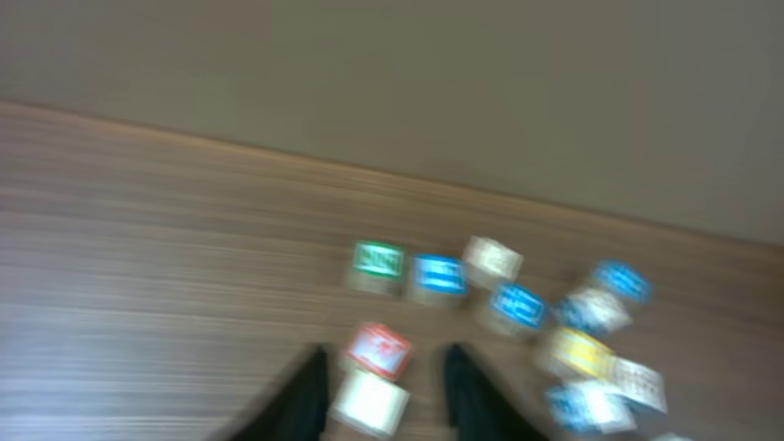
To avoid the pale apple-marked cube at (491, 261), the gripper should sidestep left.
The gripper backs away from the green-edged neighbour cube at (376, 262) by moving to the right.
